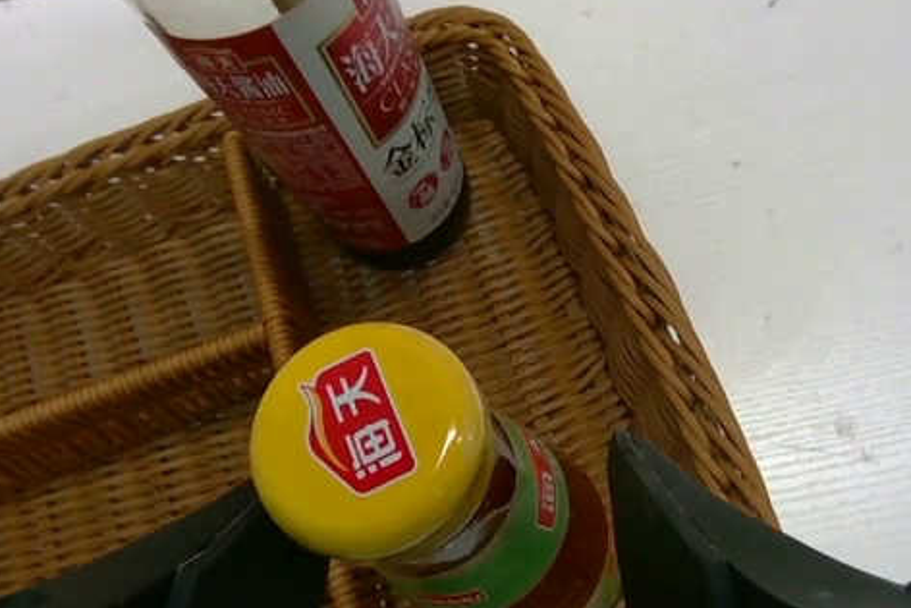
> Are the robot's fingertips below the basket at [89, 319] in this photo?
yes
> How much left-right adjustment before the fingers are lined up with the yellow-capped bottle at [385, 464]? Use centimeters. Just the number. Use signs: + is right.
-1.1
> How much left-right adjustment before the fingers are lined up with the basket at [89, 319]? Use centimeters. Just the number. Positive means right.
-17.7
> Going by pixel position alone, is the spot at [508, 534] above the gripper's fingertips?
no
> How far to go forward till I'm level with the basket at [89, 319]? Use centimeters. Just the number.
14.9
